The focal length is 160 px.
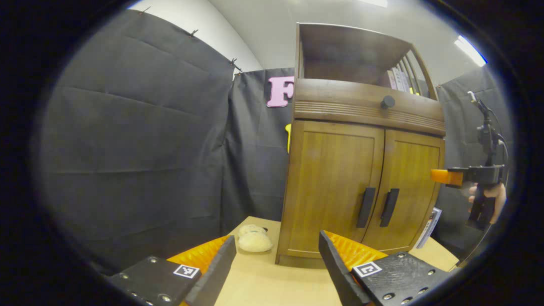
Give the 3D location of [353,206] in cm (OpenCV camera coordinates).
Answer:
(20.3, 15.1, 34.1)

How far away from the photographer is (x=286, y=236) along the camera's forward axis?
383 mm

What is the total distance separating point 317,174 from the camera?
1.186ft

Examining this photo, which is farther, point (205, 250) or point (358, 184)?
point (358, 184)

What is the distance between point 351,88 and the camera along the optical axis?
350 millimetres

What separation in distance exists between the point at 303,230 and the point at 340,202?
131mm

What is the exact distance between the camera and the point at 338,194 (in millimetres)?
351

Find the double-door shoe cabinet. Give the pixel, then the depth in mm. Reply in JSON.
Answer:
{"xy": [360, 171], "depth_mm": 338}

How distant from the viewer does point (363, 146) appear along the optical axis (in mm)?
336

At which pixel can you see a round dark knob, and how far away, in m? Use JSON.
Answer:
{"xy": [387, 101], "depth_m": 0.304}

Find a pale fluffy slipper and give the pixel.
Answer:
(254, 239)

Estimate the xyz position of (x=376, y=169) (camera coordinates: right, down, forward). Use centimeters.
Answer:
(25.5, 4.5, 32.6)

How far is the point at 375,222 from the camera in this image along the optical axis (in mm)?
316

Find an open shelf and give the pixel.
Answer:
(352, 52)

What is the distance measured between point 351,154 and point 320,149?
7.6 centimetres

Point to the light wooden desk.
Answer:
[272,281]

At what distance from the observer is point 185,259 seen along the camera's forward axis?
0.077 m

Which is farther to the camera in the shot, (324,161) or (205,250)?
(324,161)

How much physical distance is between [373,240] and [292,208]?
0.269 m

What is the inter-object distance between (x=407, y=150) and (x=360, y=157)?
0.141 m

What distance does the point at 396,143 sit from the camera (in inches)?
12.09
